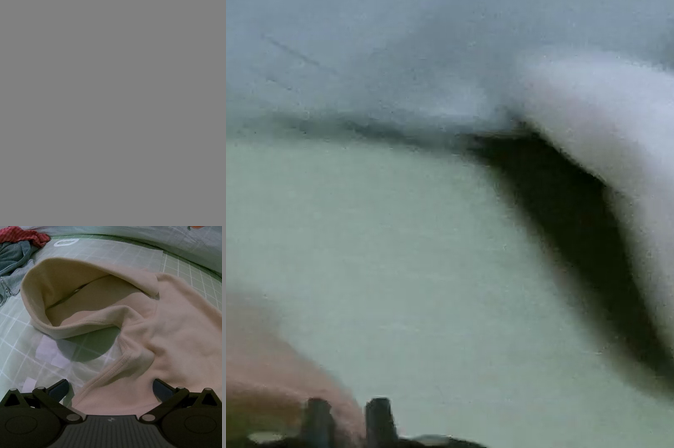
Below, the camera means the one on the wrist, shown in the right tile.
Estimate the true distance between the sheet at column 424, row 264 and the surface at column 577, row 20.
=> It comes to 0.252 metres.
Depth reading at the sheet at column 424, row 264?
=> Somewhere near 0.362 metres.
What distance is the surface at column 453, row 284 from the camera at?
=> The surface at column 453, row 284 sits about 0.357 metres away.
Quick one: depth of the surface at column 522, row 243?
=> 0.422 metres from the camera.
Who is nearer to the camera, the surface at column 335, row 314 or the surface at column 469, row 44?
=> The surface at column 335, row 314 is closer to the camera.
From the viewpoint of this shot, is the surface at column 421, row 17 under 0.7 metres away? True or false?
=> true
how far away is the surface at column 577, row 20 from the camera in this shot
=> The camera is 0.480 metres from the surface at column 577, row 20.
